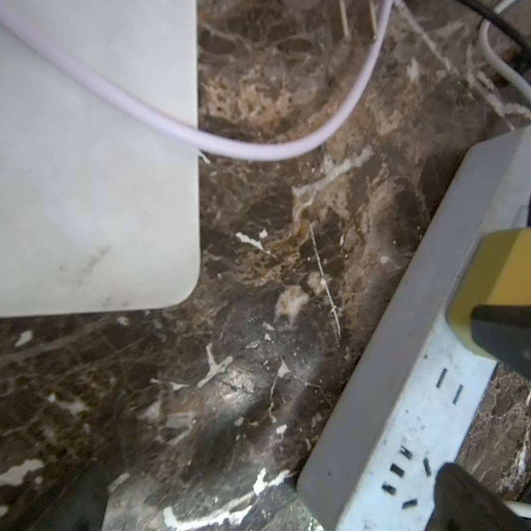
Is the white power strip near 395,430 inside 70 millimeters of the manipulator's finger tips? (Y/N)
Y

